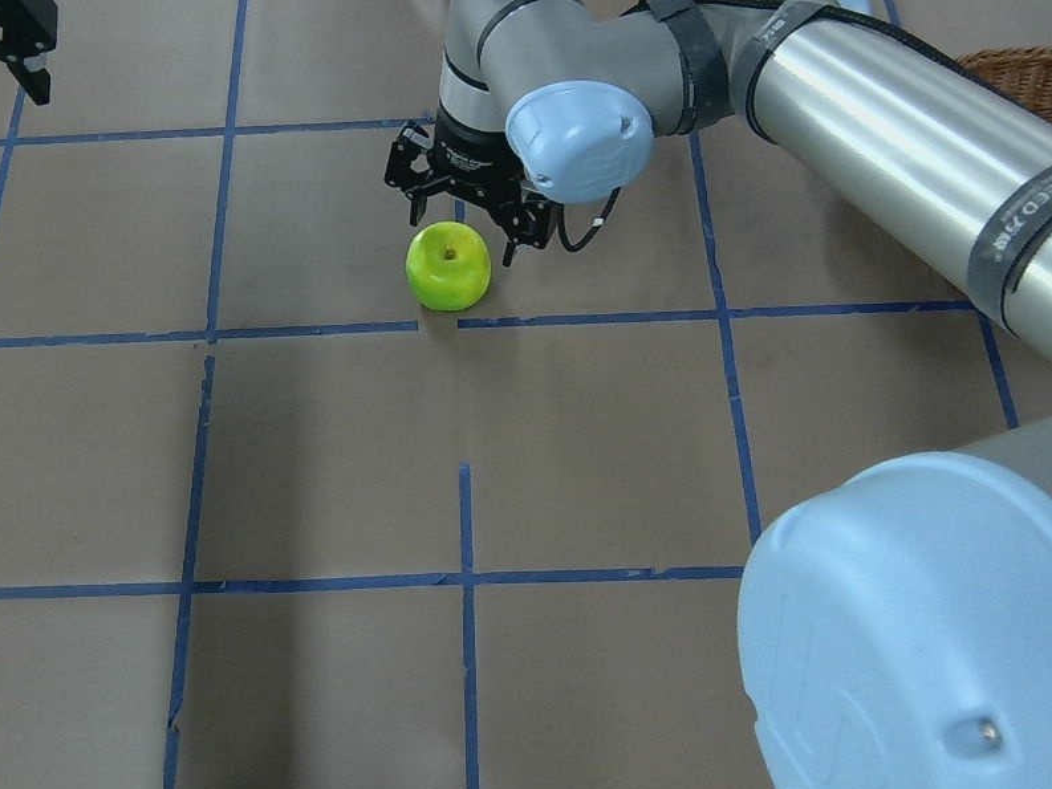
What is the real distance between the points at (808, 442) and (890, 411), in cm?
8.1
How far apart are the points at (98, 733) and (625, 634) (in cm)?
43.5
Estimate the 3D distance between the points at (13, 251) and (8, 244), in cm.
0.9
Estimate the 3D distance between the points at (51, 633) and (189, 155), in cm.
49.1
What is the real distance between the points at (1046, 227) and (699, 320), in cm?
52.1
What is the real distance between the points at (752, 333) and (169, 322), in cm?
55.8
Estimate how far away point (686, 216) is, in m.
0.920
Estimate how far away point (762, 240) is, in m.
0.905
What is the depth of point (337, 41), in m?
1.038
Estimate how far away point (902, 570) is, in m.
0.221
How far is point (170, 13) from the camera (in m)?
1.068
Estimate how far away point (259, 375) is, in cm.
87.3
